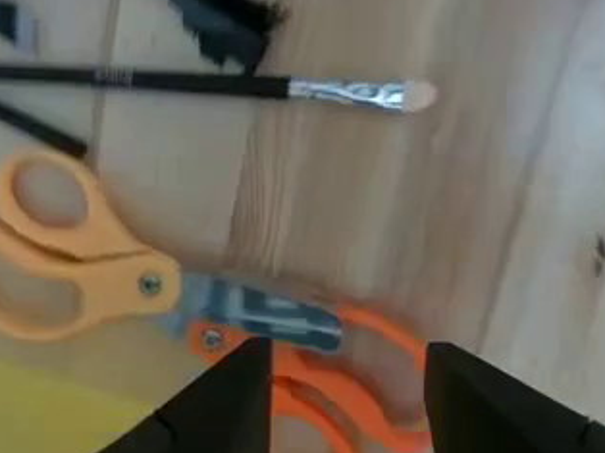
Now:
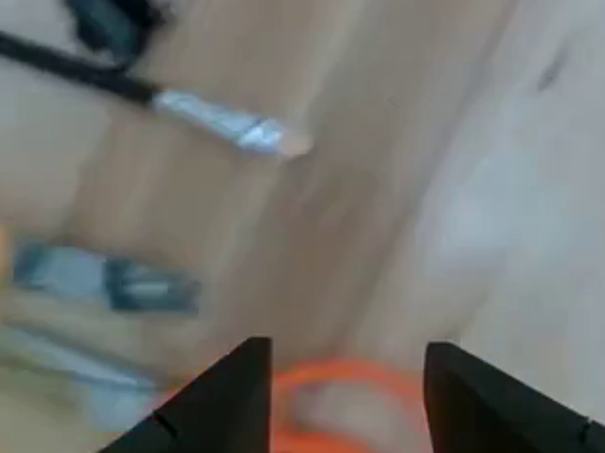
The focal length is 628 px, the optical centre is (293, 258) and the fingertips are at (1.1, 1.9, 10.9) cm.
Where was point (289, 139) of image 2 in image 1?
[412, 98]
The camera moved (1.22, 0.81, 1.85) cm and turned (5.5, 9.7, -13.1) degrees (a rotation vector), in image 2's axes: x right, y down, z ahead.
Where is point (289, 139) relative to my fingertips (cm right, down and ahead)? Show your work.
Same point in image 1: (412, 98)
Lens distortion: small
With the camera's turn undone = (412, 98) rotated by (-5.5, -9.7, 13.1) degrees = (329, 181)
Disparity in y = 181 - 139 = 42 px
Pixels from centre = 181 - 258 = -77 px
Depth = (focal length × move down - pixels from centre × move ahead) / disparity = (628 × 0.81 - (-77) × 1.85) / 42 = (508.68 - (-142.45)) / 42 = 651.13 / 42 = 15.5 cm
Right of the camera = (x - centre x) × depth / focal length = (289 - 293) × 15.5 / 628 = -0.1 cm
Down from the camera = (y - centre y) × depth / focal length = (139 - 258) × 15.5 / 628 = -2.9 cm
From the fingertips = (right, down, depth) - fingertips = (-0.1, -2.9, 15.5) - (1.1, 1.9, 10.9) = (-1.2, -4.8, 4.6) cm
Is that point where the fingertips would close? no
